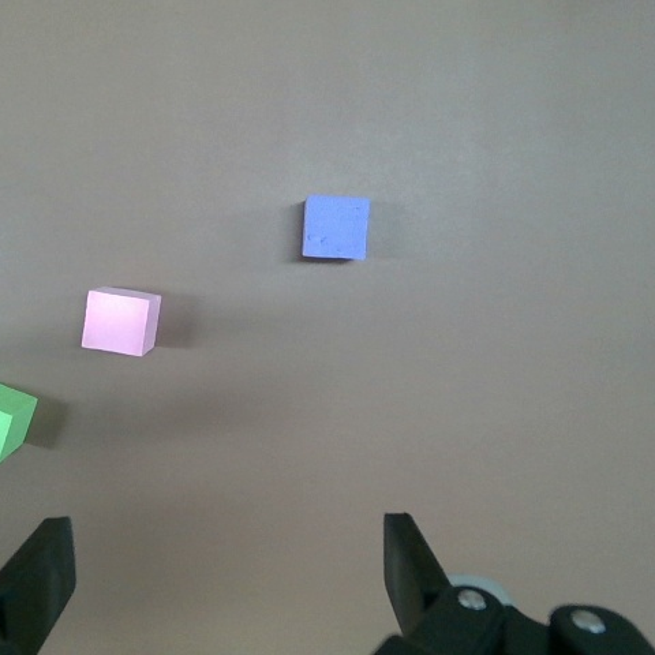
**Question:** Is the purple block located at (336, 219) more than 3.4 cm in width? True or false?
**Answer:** True

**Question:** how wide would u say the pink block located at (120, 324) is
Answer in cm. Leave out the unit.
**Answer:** 7.0

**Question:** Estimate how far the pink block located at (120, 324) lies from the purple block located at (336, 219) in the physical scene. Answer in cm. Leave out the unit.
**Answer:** 23.5

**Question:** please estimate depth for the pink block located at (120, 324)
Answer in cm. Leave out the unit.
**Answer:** 52.3

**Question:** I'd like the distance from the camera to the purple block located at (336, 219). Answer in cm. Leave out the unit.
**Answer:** 50.9

